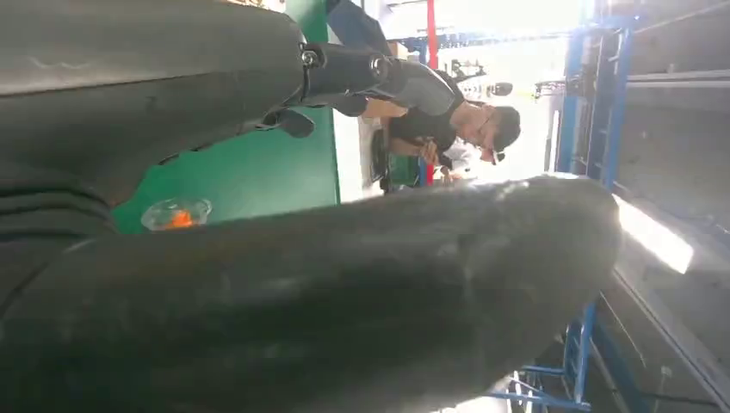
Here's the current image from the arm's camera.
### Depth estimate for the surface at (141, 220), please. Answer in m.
~0.380 m

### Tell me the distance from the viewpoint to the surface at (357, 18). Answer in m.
~0.841 m

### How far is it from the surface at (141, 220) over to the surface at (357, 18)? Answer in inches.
~26.6 in

